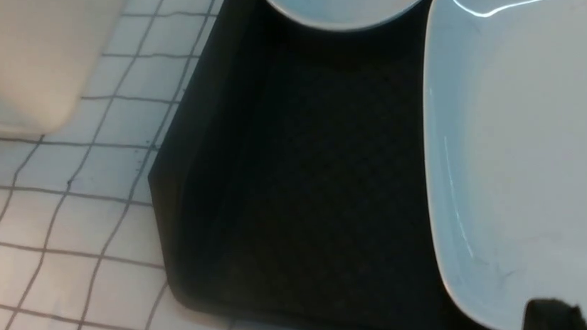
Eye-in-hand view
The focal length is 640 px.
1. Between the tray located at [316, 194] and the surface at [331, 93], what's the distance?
7.5 centimeters
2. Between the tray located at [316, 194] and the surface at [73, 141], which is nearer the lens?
the tray located at [316, 194]
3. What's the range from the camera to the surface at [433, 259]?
34.5 centimeters
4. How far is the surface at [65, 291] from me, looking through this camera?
41.9 centimeters
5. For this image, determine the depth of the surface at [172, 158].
40.0 centimeters
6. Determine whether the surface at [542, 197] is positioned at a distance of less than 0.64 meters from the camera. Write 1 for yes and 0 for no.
1
